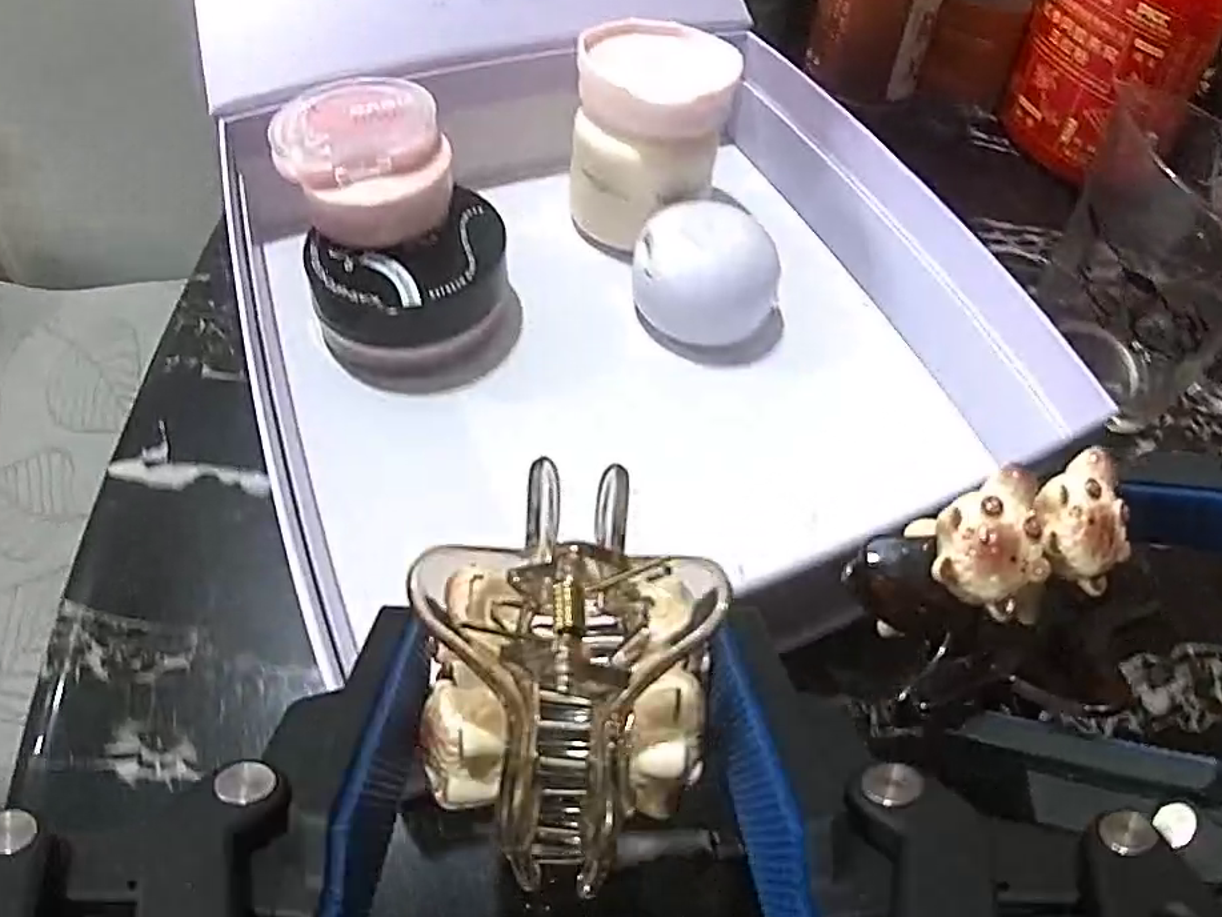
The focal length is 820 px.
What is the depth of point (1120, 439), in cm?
27.0
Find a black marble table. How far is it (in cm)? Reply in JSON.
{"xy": [171, 621], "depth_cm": 21.2}
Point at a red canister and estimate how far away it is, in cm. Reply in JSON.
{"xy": [1124, 28], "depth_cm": 29.9}
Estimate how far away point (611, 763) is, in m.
0.10
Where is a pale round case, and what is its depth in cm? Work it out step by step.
Location: (710, 281)
Endpoints: (706, 197), (706, 345)
Span in the image = 345 - 197 = 148 px
Real span ≈ 5.1 cm
Depth = focal length · real span / span in the image = 820 · 5.1 / 148 = 28.3 cm
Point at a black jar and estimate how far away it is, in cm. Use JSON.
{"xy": [397, 248], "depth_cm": 25.6}
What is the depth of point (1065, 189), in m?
0.38
